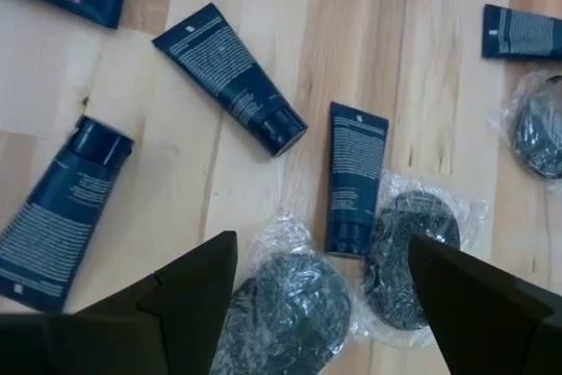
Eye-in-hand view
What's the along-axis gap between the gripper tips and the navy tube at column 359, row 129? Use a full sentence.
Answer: Along the gripper's pointing direction, the navy tube at column 359, row 129 lies ahead of the fingertips by 0.13 m.
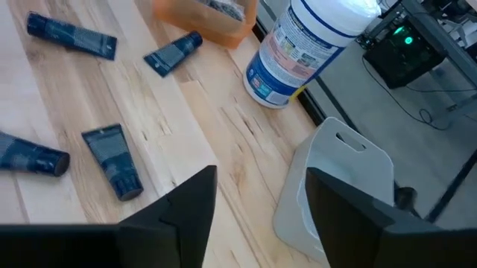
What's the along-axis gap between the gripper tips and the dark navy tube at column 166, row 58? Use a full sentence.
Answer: Along the gripper's pointing direction, the dark navy tube at column 166, row 58 lies ahead of the fingertips by 0.32 m.
